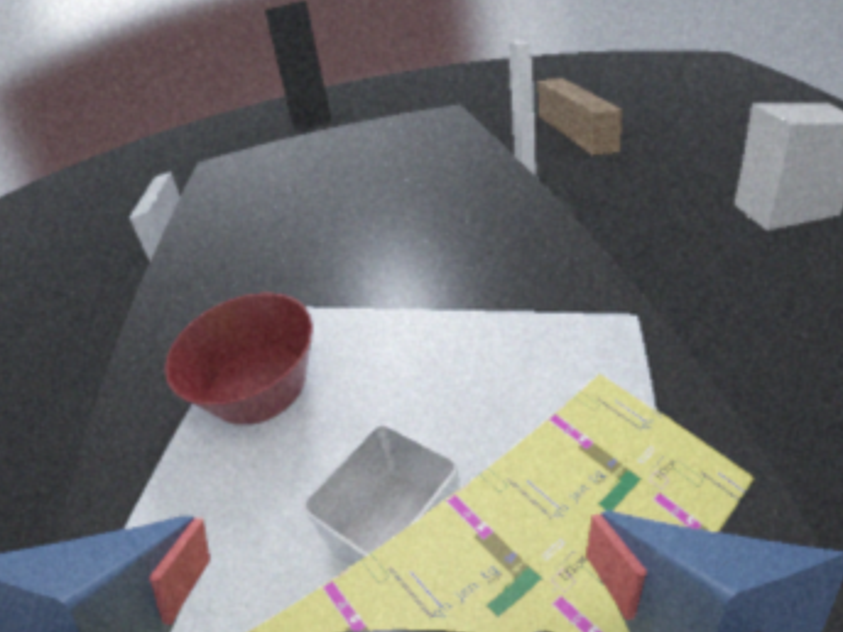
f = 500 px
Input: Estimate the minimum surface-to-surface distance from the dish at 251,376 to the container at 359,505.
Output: 3.7 in
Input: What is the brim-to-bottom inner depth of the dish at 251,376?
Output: 1.9 in
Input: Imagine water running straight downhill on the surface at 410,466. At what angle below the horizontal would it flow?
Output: 89 degrees
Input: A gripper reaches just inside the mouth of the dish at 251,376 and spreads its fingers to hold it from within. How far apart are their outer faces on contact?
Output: 5.0 in
